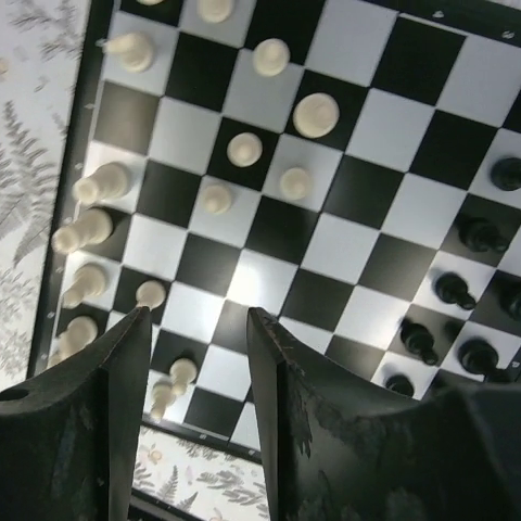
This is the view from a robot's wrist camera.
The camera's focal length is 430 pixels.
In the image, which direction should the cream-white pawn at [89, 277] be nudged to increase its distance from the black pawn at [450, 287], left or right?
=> left
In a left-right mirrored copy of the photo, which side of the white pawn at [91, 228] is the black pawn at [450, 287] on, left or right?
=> left
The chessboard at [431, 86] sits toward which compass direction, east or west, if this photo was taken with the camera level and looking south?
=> west
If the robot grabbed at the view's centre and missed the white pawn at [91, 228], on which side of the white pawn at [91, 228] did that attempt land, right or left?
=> right
